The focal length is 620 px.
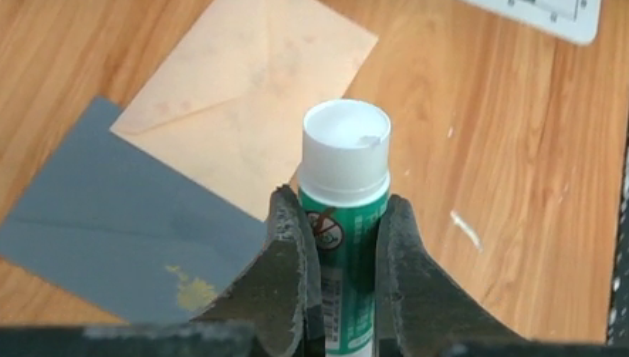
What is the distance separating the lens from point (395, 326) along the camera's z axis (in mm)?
77

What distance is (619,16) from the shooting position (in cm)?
48.9

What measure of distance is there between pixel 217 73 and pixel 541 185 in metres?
0.24

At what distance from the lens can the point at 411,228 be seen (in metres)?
0.12

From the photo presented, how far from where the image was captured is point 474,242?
1.351ft

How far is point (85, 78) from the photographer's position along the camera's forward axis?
0.40 metres

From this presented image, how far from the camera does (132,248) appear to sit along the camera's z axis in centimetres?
37.4

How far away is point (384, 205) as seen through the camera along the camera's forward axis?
0.419 ft

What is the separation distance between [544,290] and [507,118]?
4.92 inches

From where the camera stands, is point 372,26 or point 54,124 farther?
point 372,26

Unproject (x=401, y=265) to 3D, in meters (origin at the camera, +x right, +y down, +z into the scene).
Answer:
(0.014, 0.014, 0.100)

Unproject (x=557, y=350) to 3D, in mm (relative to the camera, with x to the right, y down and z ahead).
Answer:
(13, 10, 34)

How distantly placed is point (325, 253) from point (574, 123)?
40.1cm

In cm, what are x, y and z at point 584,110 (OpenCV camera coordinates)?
(20.8, -5.2, 45.7)

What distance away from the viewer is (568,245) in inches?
16.63

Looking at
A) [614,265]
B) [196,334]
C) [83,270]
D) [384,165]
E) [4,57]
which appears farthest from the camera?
[614,265]

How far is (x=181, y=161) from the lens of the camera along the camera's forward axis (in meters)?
0.39

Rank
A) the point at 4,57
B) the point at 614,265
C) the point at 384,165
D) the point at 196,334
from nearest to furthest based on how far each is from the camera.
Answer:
1. the point at 196,334
2. the point at 384,165
3. the point at 4,57
4. the point at 614,265

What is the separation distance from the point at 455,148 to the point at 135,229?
218 millimetres

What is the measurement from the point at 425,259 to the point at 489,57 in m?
0.38

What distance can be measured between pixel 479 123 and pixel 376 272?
362mm

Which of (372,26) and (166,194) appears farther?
(372,26)

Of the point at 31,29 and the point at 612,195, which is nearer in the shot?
the point at 31,29
